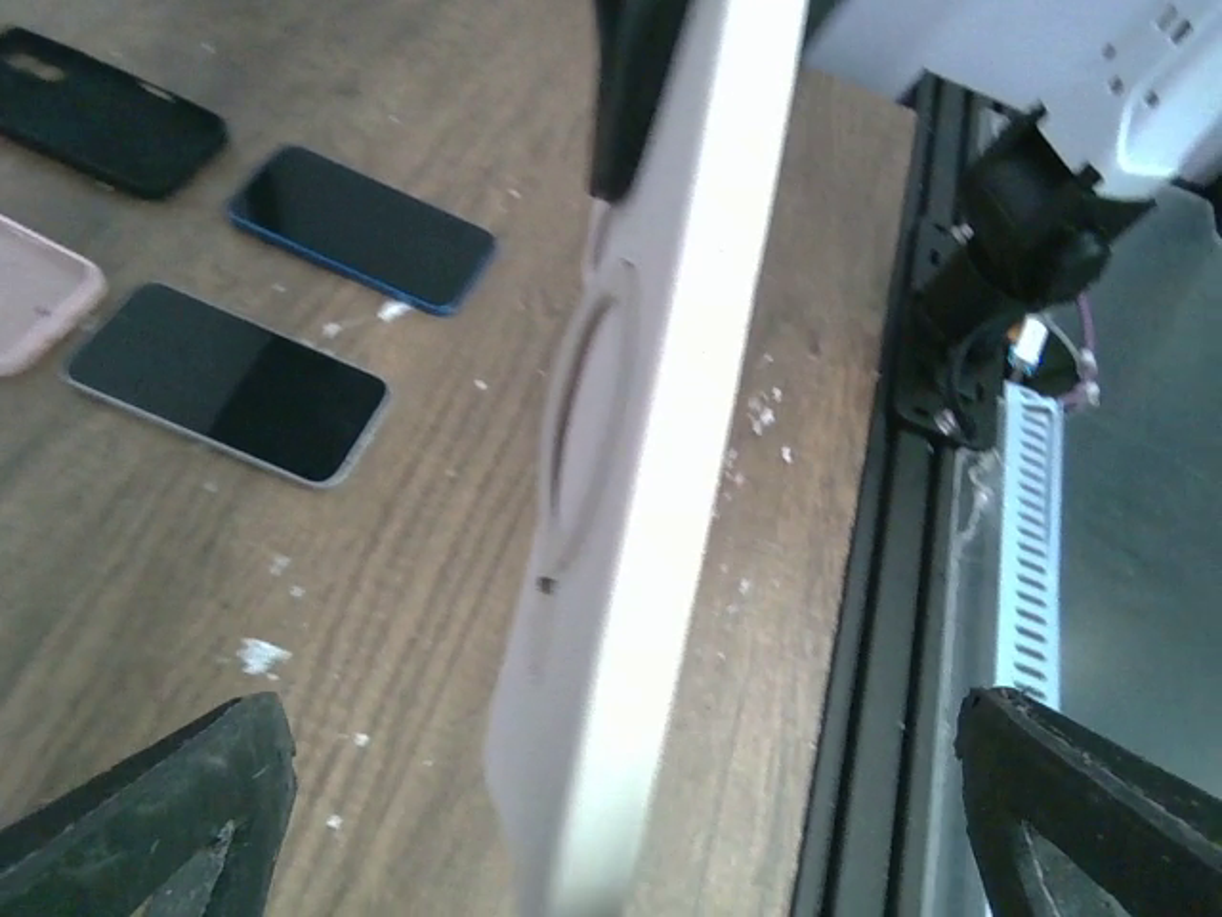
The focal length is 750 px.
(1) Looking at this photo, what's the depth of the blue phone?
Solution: 17.4 inches.
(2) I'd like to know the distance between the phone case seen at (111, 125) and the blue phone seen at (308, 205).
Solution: 5.1 inches.
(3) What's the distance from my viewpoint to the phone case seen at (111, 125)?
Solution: 17.4 inches.
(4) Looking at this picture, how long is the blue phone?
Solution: 5.8 inches.
